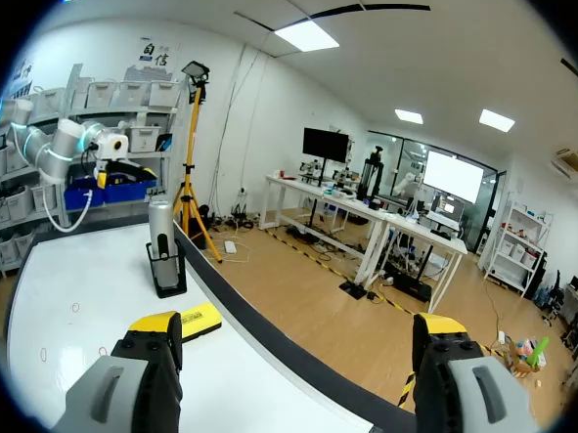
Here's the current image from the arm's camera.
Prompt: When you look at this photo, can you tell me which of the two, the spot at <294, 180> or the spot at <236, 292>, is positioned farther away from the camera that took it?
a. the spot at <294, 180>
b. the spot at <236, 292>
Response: a.

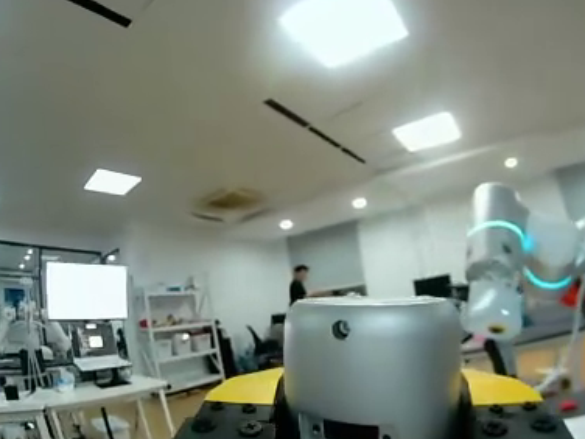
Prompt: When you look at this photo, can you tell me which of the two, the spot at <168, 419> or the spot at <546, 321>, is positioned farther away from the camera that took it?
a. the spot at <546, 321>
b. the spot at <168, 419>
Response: b.

